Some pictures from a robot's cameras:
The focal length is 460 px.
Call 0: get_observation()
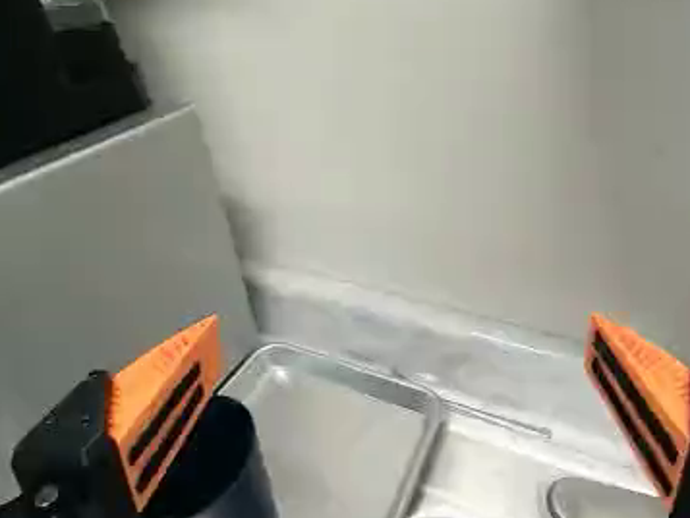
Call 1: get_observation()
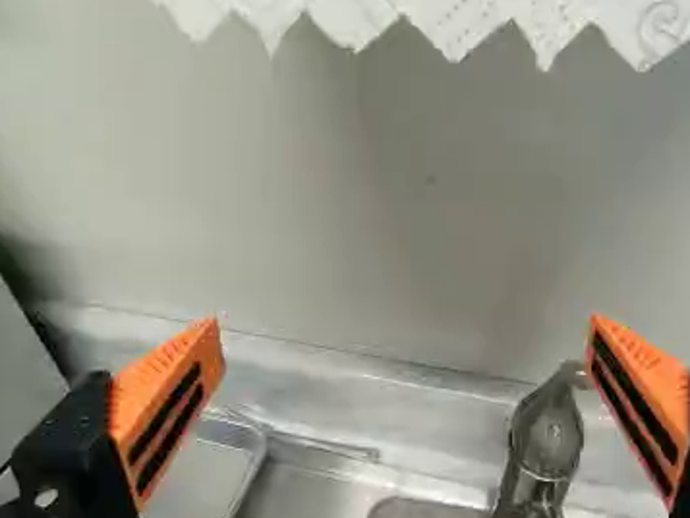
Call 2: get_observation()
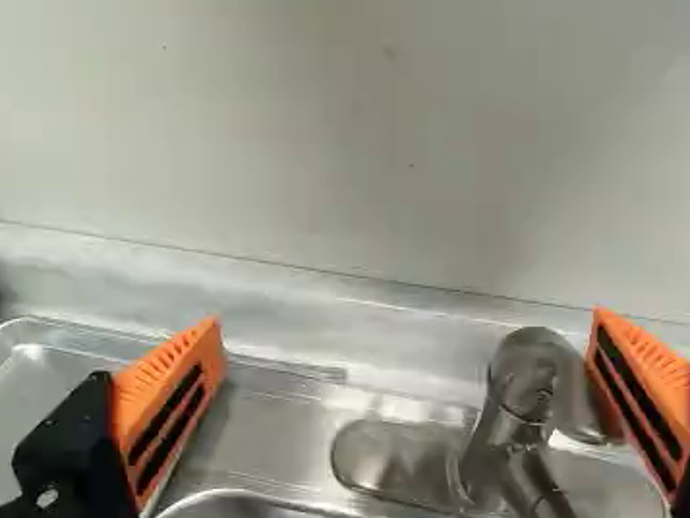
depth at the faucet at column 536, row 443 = 0.259 m
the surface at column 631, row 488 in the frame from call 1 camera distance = 0.427 m
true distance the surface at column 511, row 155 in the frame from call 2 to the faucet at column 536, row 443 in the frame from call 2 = 0.168 m
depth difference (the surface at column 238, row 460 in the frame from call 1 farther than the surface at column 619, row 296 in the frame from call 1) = 0.155 m
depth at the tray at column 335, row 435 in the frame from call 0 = 0.507 m
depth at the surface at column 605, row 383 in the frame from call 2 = 0.160 m
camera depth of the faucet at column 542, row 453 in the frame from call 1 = 0.298 m
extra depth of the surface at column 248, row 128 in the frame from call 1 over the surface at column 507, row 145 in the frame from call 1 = 0.059 m
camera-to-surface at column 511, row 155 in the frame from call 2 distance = 0.270 m
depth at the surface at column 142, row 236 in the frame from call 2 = 0.440 m
